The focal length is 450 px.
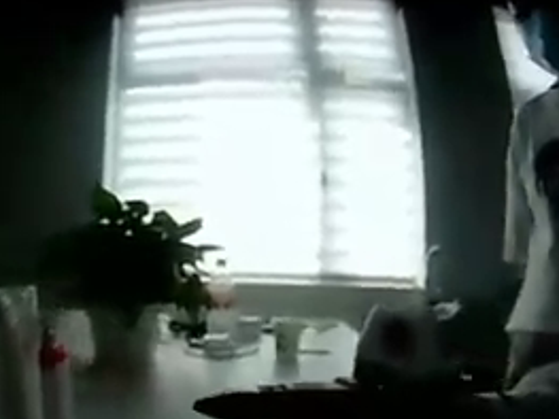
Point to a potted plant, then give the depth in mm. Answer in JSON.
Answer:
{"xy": [126, 260], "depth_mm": 875}

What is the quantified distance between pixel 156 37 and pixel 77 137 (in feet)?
2.708

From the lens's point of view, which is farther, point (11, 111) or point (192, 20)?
point (192, 20)

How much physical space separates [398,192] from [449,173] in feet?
1.097

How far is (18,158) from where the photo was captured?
2.152m

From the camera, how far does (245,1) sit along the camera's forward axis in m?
2.697

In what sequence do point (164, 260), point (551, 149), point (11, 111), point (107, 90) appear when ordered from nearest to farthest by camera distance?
point (551, 149), point (164, 260), point (11, 111), point (107, 90)

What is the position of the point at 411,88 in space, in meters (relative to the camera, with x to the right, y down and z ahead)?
(0.809, -0.735, 2.581)

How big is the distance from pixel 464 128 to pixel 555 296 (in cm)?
215.9

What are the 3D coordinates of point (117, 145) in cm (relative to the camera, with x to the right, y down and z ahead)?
(-93.1, -39.5, 253.1)

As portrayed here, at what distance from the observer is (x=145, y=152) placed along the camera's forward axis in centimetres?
252.8

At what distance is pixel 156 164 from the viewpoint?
2.515 m

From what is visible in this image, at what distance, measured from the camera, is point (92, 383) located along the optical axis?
680mm

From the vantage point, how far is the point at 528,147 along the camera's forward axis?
71.6 centimetres

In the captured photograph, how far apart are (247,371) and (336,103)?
201.2 cm

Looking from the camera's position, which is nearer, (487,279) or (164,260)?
(164,260)

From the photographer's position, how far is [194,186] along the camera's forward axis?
2.498 metres

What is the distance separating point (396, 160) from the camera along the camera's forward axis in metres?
2.544
